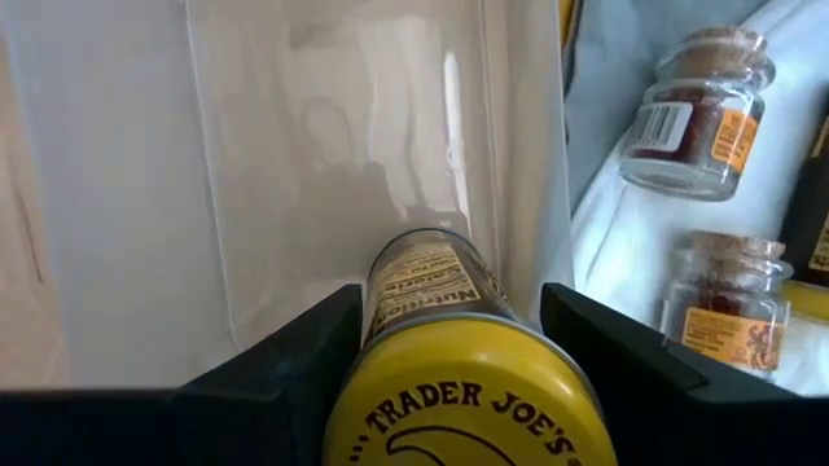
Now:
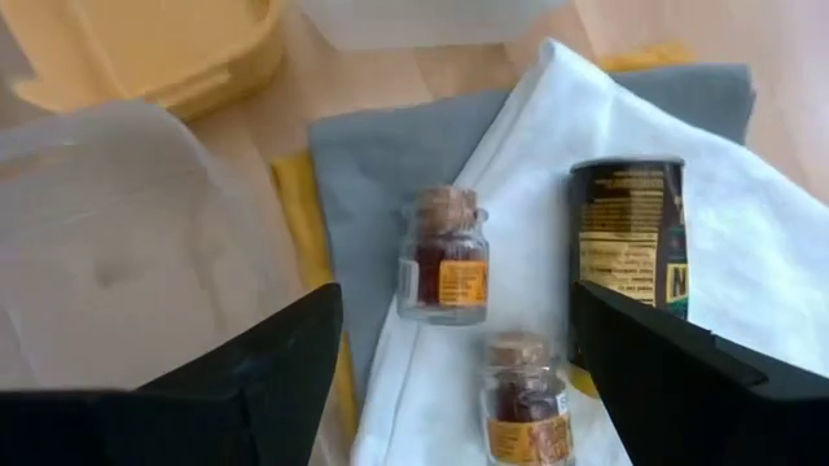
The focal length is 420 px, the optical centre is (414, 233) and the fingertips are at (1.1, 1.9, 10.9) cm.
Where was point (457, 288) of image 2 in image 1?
[732, 143]
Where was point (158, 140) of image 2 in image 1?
out of view
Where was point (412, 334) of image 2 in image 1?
[616, 200]
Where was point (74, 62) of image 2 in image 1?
out of view
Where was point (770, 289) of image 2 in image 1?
out of view
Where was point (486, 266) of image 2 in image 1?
[755, 135]
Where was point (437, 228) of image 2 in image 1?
[711, 74]
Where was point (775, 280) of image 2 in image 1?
out of view
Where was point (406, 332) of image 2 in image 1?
[614, 194]
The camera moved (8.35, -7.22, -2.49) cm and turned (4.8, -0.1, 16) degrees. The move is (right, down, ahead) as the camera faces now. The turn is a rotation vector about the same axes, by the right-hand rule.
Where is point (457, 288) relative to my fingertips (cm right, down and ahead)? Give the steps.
Match in image 1: (732, 143)
Lens distortion: small
Corrected for the turn = (732, 143) rotated by (-4.8, 0.1, -16) degrees = (694, 97)
Shift in x = 694 - 457 = 237 px
Pixels from centre = 694 - 414 = 280 px
Depth = (focal length * move right - pixels from centre * move ahead) / shift = (420 * 8.35 - 280 * (-2.49)) / 237 = (3507 - (-697.2)) / 237 = 4204.2 / 237 = 17.7 cm
Right of the camera = (x - centre x) * depth / focal length = (457 - 414) * 17.7 / 420 = 1.8 cm
Down from the camera = (y - centre y) * depth / focal length = (288 - 233) * 17.7 / 420 = 2.3 cm
Offset = (right, down, depth) - fingertips = (1.8, 2.3, 17.7) - (1.1, 1.9, 10.9) = (0.7, 0.4, 6.8) cm
If I closed now, would that point be between the fingertips? no
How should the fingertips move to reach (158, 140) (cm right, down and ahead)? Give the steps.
Match in image 1: out of view, so can't triangulate
Estimated depth ~ 20.4 cm
Right of the camera ~ -12.6 cm
Down from the camera ~ -4.6 cm
Offset = (right, down, depth) - fingertips = (-12.6, -4.6, 20.4) - (1.1, 1.9, 10.9) = (-13.7, -6.5, 9.5) cm
If I closed now, would that point be between the fingertips? no
